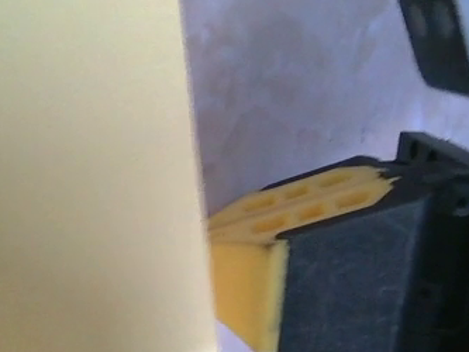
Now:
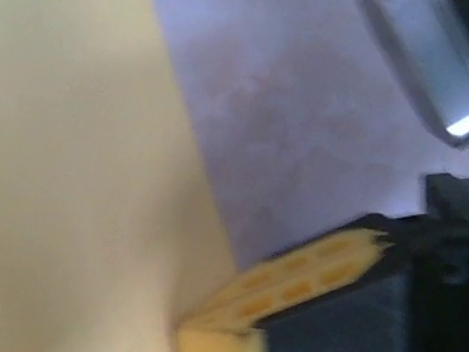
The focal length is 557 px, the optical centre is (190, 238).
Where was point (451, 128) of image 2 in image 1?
moved
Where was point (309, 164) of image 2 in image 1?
[251, 123]
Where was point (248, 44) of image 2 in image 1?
out of view
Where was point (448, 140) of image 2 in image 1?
moved
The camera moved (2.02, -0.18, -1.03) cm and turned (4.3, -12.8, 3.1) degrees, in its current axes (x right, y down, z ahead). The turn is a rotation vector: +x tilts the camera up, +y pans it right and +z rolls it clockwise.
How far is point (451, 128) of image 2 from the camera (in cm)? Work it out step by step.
In image 1: it moved, so can't triangulate
Estimated depth ~ 12.0 cm
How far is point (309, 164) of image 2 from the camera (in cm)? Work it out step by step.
In image 1: (251, 123)
Lens distortion: small
With the camera's turn undone = (251, 123) rotated by (-4.3, 12.8, -3.1) degrees = (375, 155)
Disparity in x = 375 - 309 = 66 px
Pixels from centre = 375 - 190 = 185 px
Depth = (focal length * move right - pixels from centre * move ahead) / disparity = (557 * 2.02 - 185 * (-1.03)) / 66 = (1125.14 - (-190.55)) / 66 = 1315.69 / 66 = 19.9 cm
